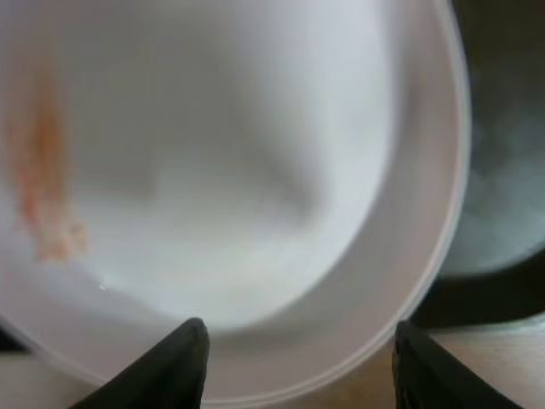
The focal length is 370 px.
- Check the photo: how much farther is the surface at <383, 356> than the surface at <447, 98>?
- 4.9cm
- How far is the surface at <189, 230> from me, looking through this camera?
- 15.1cm
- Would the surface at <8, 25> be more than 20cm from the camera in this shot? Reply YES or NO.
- NO
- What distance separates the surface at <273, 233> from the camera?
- 14.3cm
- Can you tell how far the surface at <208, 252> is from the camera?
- 15.2cm
